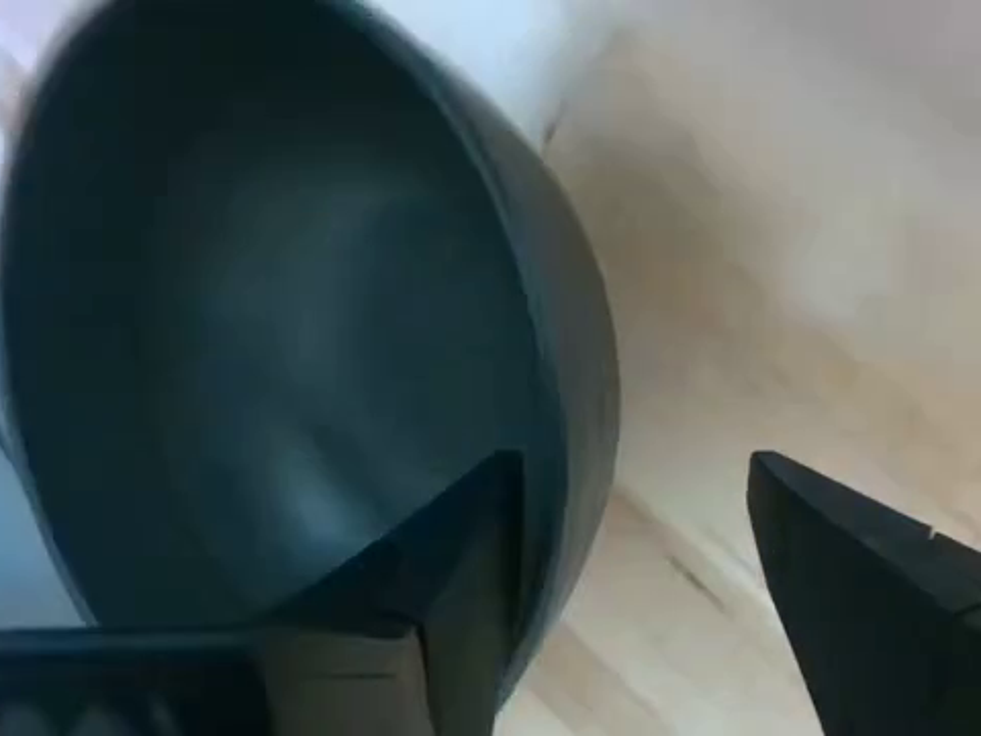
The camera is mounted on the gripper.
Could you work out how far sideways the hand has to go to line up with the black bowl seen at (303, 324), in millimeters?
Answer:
86 mm left.
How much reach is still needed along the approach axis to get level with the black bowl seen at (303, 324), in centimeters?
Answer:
7.0 cm.
